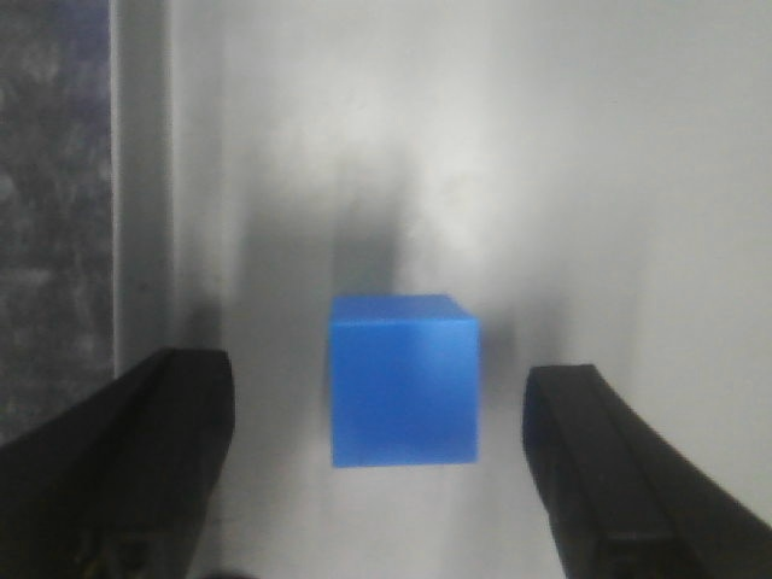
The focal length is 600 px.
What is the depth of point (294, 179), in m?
0.165
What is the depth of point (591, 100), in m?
0.168
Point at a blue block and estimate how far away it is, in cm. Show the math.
Position in the image: (403, 350)
Opposite edges: (331, 381), (478, 381)
Size in pixels = 478 - 331 = 147 px
True size ~ 3.4 cm
Distance from the camera = focal length * true size / size in pixels = 600 * 3.4 / 147 = 13.9 cm
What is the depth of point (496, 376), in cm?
17.5
